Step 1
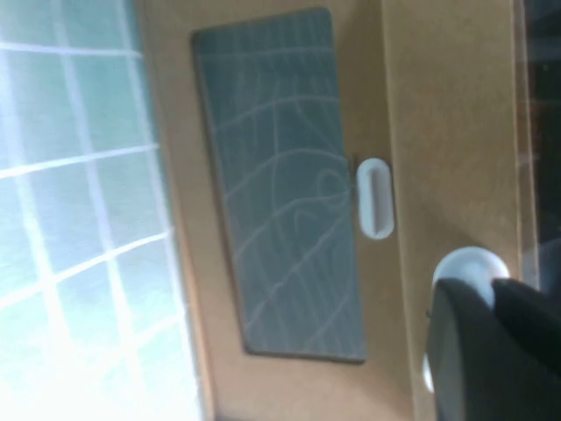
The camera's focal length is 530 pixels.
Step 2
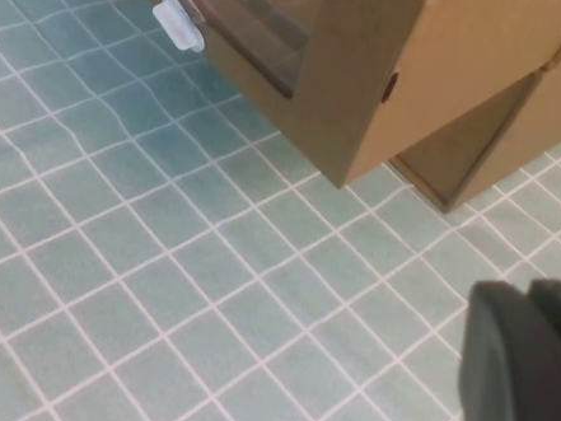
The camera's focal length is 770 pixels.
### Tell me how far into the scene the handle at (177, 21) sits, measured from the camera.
0.405 metres

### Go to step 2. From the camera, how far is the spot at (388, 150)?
0.377 metres

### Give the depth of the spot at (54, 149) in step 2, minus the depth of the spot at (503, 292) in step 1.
0.430 metres

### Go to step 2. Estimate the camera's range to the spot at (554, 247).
0.619 metres

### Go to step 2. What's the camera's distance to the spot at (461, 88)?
0.384 metres

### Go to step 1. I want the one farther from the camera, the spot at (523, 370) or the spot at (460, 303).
the spot at (460, 303)

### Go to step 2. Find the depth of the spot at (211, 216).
0.537 metres

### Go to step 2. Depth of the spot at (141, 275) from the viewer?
0.488 metres

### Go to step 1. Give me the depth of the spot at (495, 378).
0.070 metres

